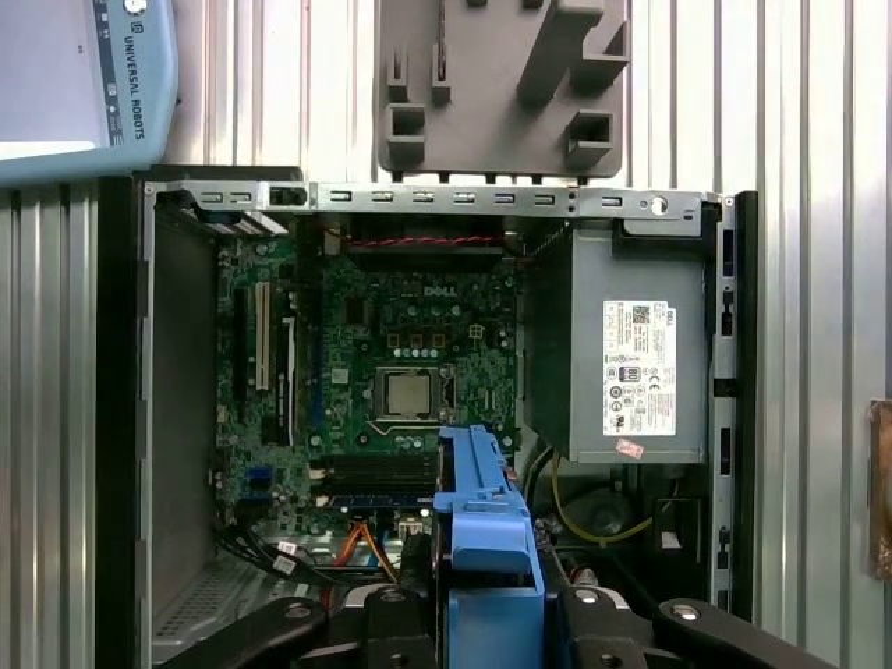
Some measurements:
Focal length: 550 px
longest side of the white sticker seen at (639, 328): 3 inches
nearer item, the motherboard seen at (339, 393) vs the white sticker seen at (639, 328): The white sticker
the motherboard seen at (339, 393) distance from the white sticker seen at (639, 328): 10 inches
